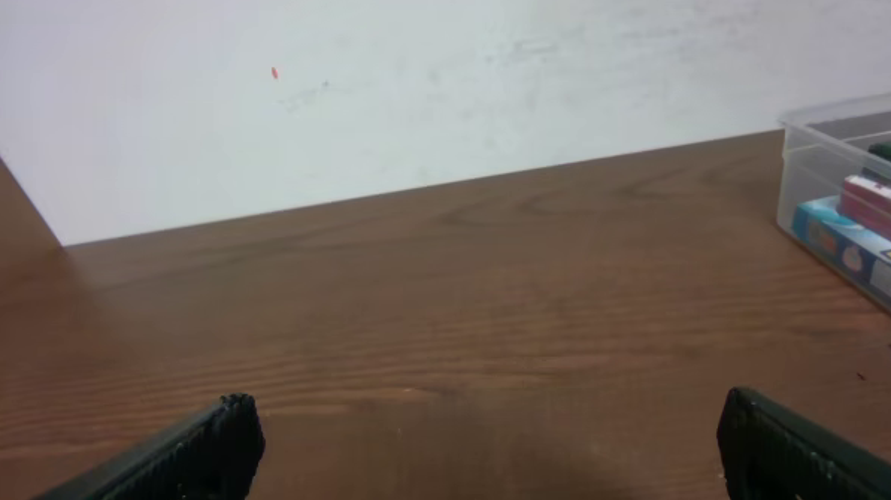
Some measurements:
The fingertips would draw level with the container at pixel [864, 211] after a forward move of 10.1 in.
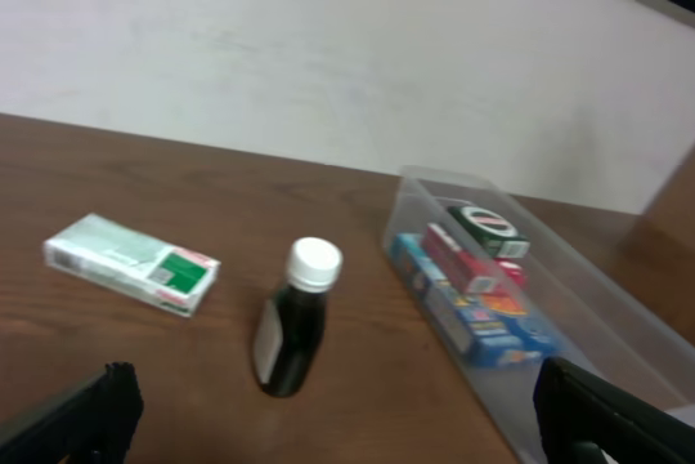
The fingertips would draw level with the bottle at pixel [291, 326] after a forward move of 5.4 in.
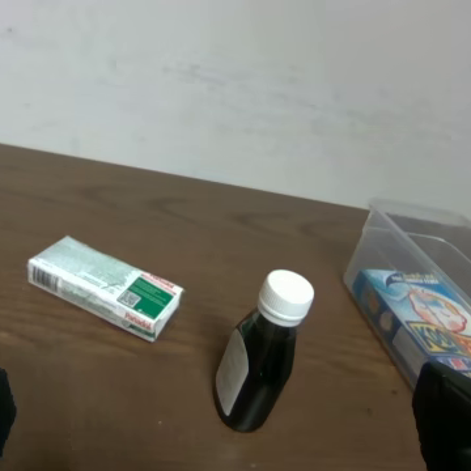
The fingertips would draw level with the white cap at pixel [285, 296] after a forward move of 5.2 in.
